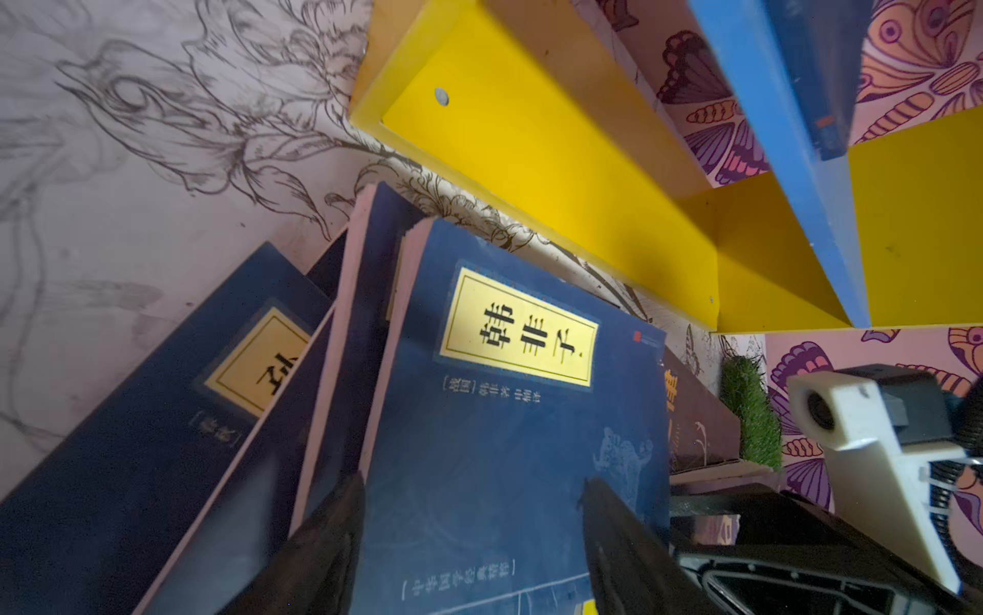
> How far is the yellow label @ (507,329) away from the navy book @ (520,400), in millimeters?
Roughly 28 millimeters.
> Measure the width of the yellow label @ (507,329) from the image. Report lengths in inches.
I'd estimate 1.2 inches.
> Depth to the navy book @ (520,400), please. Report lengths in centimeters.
I'd say 14.0 centimeters.
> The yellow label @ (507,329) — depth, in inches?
Around 5.4 inches.
